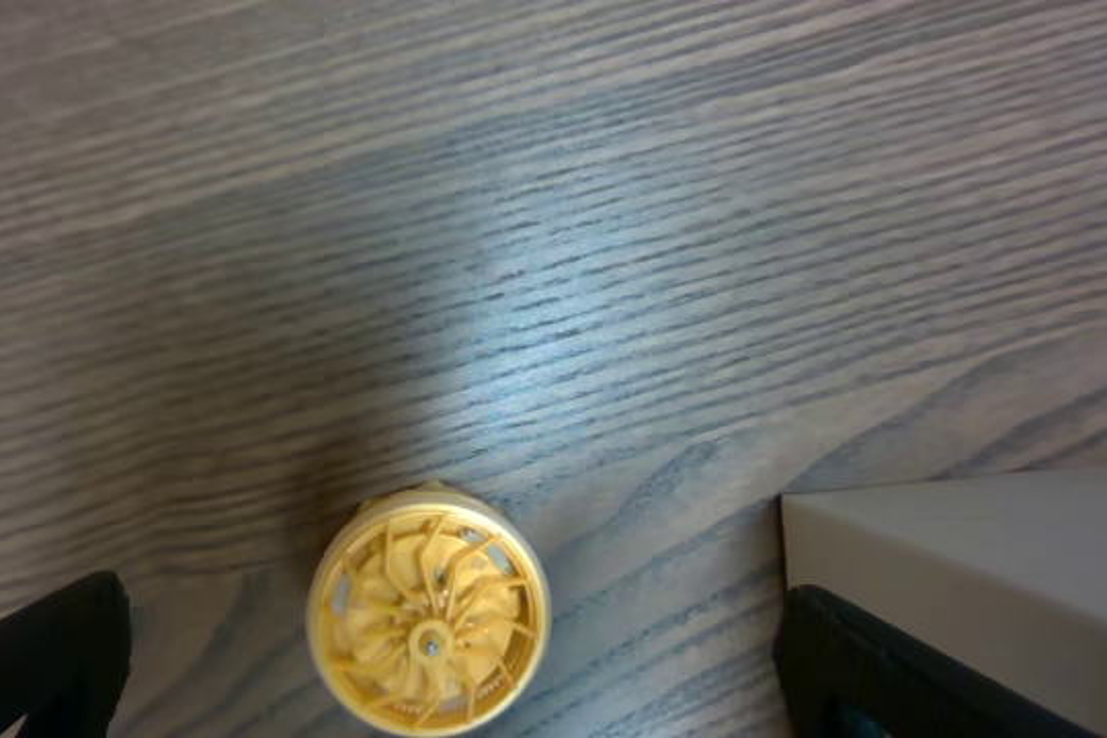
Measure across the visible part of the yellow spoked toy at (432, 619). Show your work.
Real size ≈ 5.2 cm
Edge pixels: (339, 533), (515, 696)
Apparent size = sqrt((515 - 339)^2 + (696 - 533)^2) = 240 px
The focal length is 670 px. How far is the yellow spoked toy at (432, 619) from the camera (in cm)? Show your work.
Distance = focal length * real size / apparent size = 670 * 5.2 / 240 = 14.5 cm
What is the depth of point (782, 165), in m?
0.168
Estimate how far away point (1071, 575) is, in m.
0.103
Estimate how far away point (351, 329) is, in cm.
16.3
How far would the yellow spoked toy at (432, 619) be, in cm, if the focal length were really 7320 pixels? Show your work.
Distance = focal length * real size / apparent size = 7320 * 5.2 / 240 = 158.6 cm
